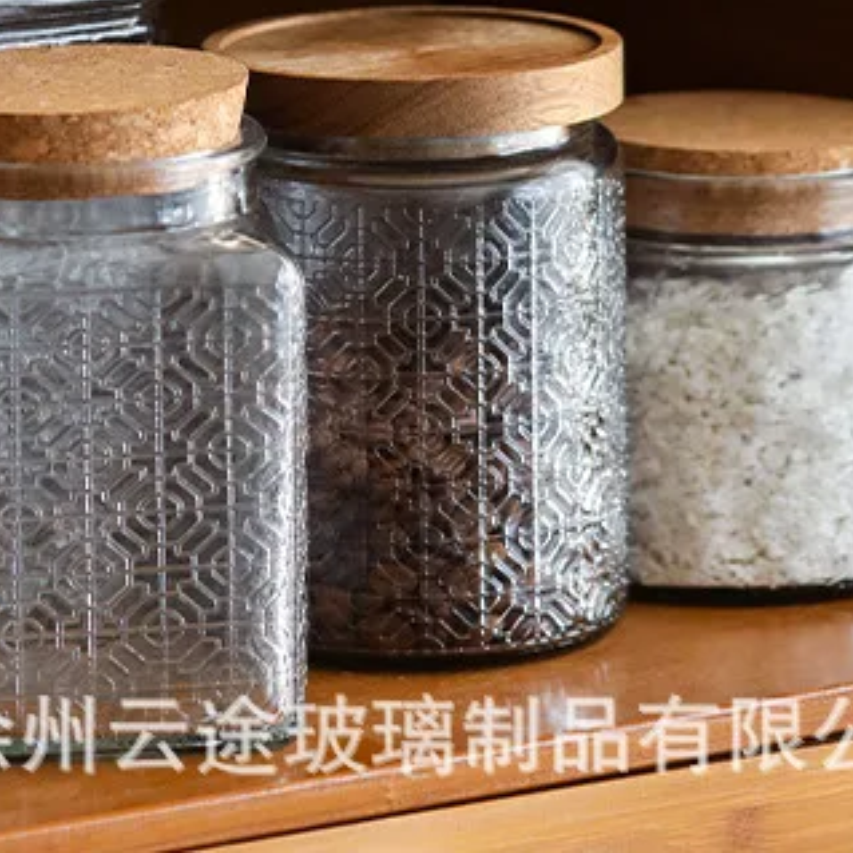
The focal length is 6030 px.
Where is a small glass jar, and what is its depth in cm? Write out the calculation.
Position in the image: (84, 410)
Endpoints: (62, 46), (105, 747)
Size in pixels = √((105 − 62)² + (747 − 46)²) = 702 px
Real size ≈ 16.7 cm
Depth = focal length × real size ÷ size in pixels = 6030 × 16.7 ÷ 702 = 143.4 cm
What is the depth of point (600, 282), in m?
1.507
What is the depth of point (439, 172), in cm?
148.9
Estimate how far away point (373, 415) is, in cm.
148.9
